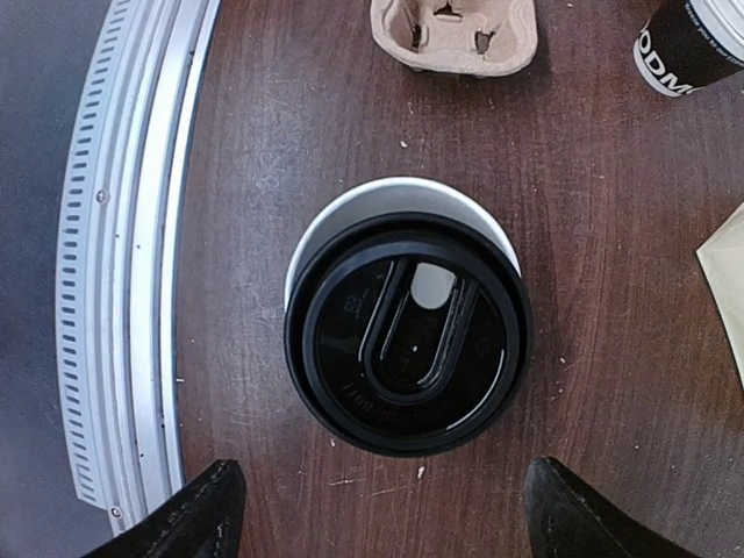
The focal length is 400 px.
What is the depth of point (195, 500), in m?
0.07
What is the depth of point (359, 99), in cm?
25.1
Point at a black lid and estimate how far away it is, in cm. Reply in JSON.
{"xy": [403, 378], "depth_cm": 12.5}
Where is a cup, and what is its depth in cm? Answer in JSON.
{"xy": [688, 47], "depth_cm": 17.7}
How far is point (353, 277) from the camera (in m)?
0.12
